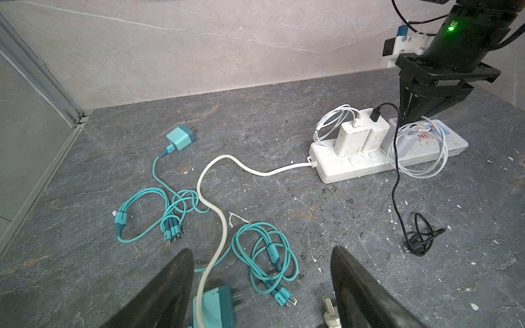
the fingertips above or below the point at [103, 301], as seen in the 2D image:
above
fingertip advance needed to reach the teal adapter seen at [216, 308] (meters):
0.054
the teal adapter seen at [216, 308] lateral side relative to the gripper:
left
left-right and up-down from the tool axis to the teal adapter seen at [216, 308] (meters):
0.054 left / 0.157 down
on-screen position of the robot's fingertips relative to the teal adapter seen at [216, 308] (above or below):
above
